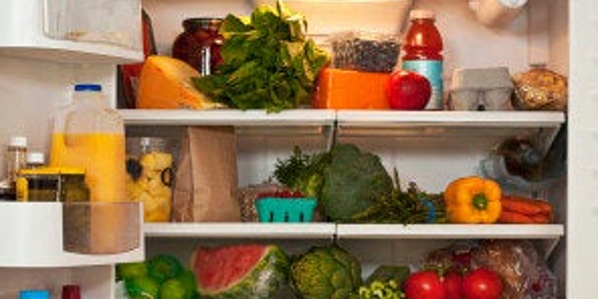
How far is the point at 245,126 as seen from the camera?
326 cm

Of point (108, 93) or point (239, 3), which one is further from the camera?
point (239, 3)

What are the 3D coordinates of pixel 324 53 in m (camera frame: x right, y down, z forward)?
(0.06, -0.21, 3.23)

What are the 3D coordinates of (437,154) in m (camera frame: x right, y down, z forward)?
(0.33, 0.01, 3.52)

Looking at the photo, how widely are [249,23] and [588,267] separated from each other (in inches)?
36.4

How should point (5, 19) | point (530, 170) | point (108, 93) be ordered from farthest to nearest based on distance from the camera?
1. point (530, 170)
2. point (108, 93)
3. point (5, 19)

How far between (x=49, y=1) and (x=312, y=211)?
90cm

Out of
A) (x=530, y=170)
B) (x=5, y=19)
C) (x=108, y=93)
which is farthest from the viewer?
(x=530, y=170)

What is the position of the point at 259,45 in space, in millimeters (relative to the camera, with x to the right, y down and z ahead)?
(-84, -223, 3113)

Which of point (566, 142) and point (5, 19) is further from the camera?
point (566, 142)

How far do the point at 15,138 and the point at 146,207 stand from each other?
2.18ft

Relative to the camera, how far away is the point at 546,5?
3.44m

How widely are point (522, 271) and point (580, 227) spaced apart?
426mm

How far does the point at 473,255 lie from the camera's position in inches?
132

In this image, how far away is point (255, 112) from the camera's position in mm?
3082

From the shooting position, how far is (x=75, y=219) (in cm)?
246

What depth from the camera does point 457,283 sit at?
10.6 ft

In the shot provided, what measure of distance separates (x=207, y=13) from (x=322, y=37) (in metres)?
0.28

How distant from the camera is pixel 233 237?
10.9 ft

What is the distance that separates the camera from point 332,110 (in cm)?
311

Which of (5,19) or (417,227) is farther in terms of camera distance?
(417,227)

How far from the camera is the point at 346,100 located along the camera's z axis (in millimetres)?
3160

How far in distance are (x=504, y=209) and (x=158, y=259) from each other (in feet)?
2.54
